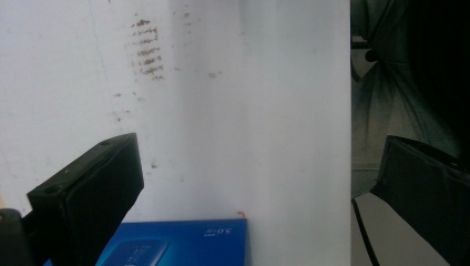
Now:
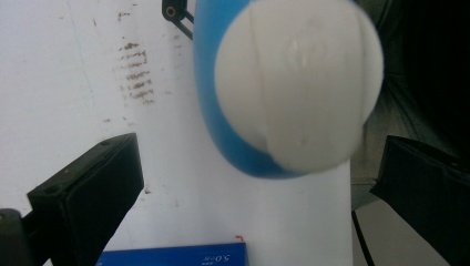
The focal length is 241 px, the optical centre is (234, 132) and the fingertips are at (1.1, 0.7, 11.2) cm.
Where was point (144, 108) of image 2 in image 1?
[154, 83]
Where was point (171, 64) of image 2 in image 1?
[180, 41]
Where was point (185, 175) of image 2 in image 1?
[190, 151]
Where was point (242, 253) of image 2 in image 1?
[243, 228]
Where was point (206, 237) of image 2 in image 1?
[208, 211]
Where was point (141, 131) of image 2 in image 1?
[149, 106]
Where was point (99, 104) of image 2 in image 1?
[110, 79]
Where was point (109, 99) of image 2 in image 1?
[120, 74]
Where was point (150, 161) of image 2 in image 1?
[157, 136]
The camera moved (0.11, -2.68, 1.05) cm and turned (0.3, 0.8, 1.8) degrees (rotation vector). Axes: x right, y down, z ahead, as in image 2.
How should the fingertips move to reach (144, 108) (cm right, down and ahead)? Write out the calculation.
In image 1: (154, 83)
Lens distortion: small
With the camera's turn undone = (154, 83) rotated by (-0.3, -0.8, -1.8) degrees = (149, 87)
Parallax in y = 87 − 108 = -21 px
Pixels from centre = 87 − 132 = -45 px
Depth = (focal length × move down − pixels from centre × move ahead) / parallax = (241 × (-2.68) − (-45) × 1.05) / (-21) = (-645.88 − (-47.25)) / (-21) = -598.63 / (-21) = 28.5 cm
Right of the camera = (x − centre x) × depth / focal length = (144 − 234) × 28.5 / 241 = -10.6 cm
Down from the camera = (y − centre y) × depth / focal length = (108 − 132) × 28.5 / 241 = -2.8 cm
Offset = (right, down, depth) − fingertips = (-10.6, -2.8, 28.5) − (1.1, 0.7, 11.2) = (-11.7, -3.5, 17.3) cm
Would the fingertips close on that exact spot? no
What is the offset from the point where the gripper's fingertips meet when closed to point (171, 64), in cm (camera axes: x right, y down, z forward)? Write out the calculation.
In image 1: (180, 41)
Lens distortion: small
With the camera's turn undone = (180, 41) rotated by (-0.3, -0.8, -1.8) degrees = (174, 44)
Parallax in y = 44 − 64 = -20 px
Pixels from centre = 44 − 132 = -88 px
Depth = (focal length × move down − pixels from centre × move ahead) / parallax = (241 × (-2.68) − (-88) × 1.05) / (-20) = (-645.88 − (-92.4)) / (-20) = -553.48 / (-20) = 27.7 cm
Right of the camera = (x − centre x) × depth / focal length = (171 − 234) × 27.7 / 241 = -7.2 cm
Down from the camera = (y − centre y) × depth / focal length = (64 − 132) × 27.7 / 241 = -7.8 cm
Offset = (right, down, depth) − fingertips = (-7.2, -7.8, 27.7) − (1.1, 0.7, 11.2) = (-8.3, -8.5, 16.5) cm
Would the fingertips close on that exact spot? no
